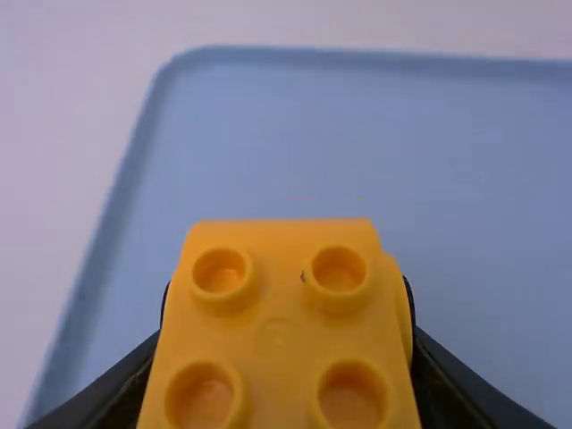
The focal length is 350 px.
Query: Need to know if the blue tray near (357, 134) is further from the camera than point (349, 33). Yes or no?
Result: no
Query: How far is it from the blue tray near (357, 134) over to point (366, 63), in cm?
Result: About 5.5 centimetres apart.
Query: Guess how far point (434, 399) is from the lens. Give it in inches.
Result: Estimated at 2.6 inches.
